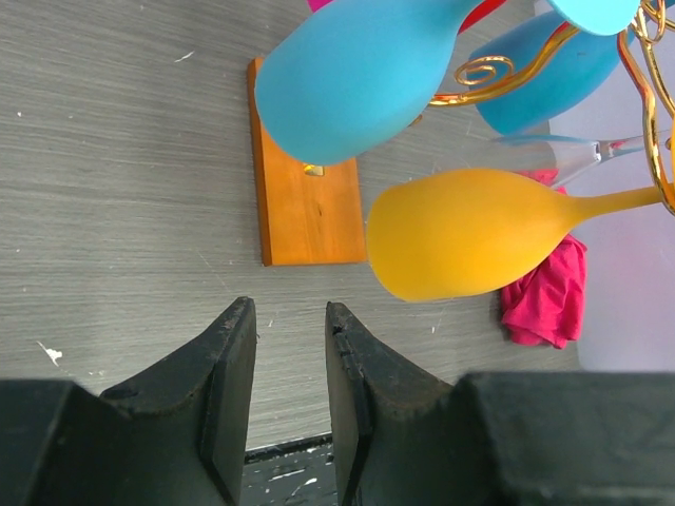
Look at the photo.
- Would you say the surface at [577, 131] is behind the surface at [55, 78], depth-wise, from the camera's view? (yes/no)
- yes
- How far from the camera would you say the surface at [328, 287] is?
- Looking through the camera, the surface at [328, 287] is about 491mm away.
- Estimate the distance between the camera and the surface at [649, 137].
- Seen from the camera, the surface at [649, 137] lies at a depth of 180mm.
- Estimate how far from the lens the surface at [205, 373] is.
- The surface at [205, 373] is at a depth of 84mm.
- Need depth of the surface at [285, 429] from the camera.
- The depth of the surface at [285, 429] is 436mm.
- What depth would a depth sensor at the camera report for the surface at [430, 225]?
- The distance between the lens and the surface at [430, 225] is 265mm.
- Between the surface at [649, 137] and the surface at [285, 429], what's the distance?
- Between the surface at [649, 137] and the surface at [285, 429], the distance is 373mm.
